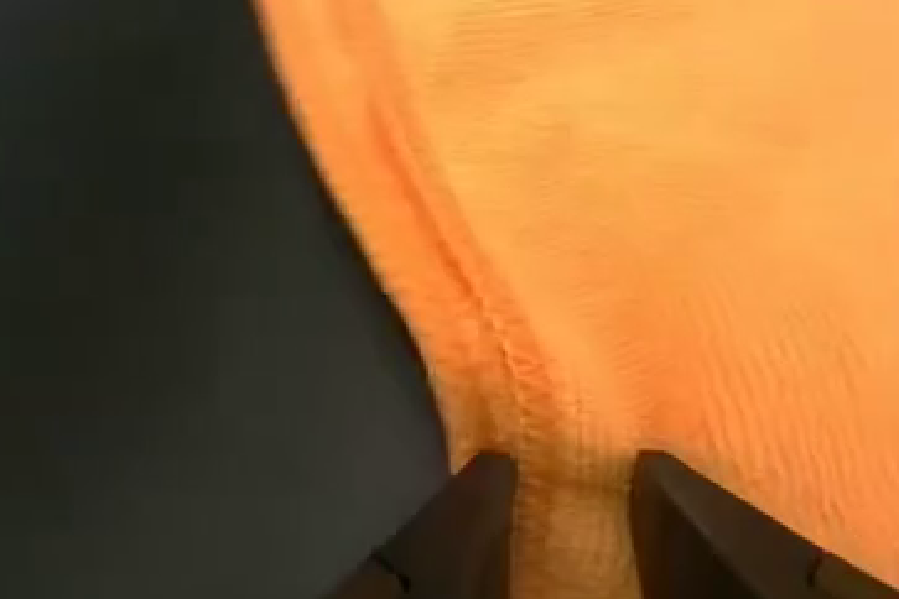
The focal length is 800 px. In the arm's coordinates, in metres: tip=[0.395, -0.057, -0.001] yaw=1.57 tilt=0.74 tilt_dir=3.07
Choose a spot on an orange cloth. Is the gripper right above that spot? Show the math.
Orange cloth: at (806, 174)
Spot straight below the gripper: (576, 493)
Error right in the picture ≈ 0.036 m
Error up in the picture ≈ 0.048 m
Picture right, in the arm's axes = (cos(yaw), sin(yaw)) = (cos(1.57), sin(1.57)) = (0.001, 1.000)
Picture up, in the arm's axes = (-sin(yaw), cos(yaw)) = (-1.000, 0.001)
Move = error right * picture right + error up * picture up = 0.036 * (0.001, 1.000) + 0.048 * (-1.000, 0.001) = (-0.048, 0.036) m
Goal = tip + move = (0.395, -0.057) + (-0.048, 0.036) = (0.347, -0.021) m
Distance to move = sqrt((-0.048)^2 + 0.036^2) = 0.060 m
Lined up (within 0.02 m)? 0.060 >= 0.02, so no
